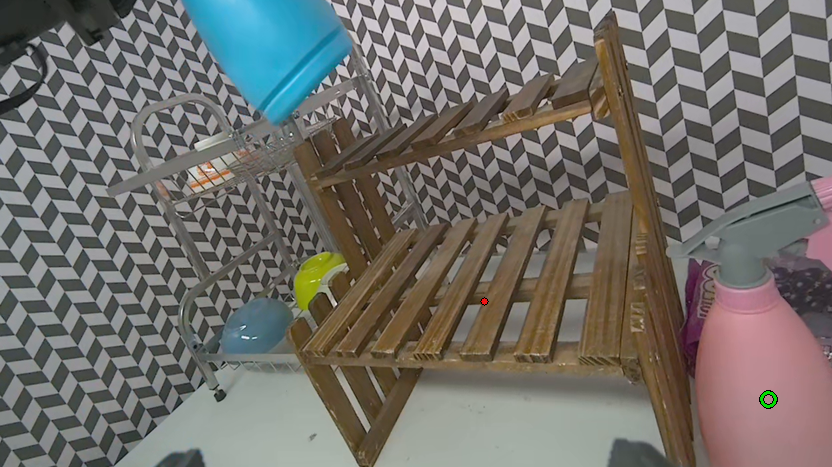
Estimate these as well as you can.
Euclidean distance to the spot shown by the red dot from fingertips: 28.4 cm
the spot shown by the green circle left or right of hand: right
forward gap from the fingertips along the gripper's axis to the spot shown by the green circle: 13.3 cm
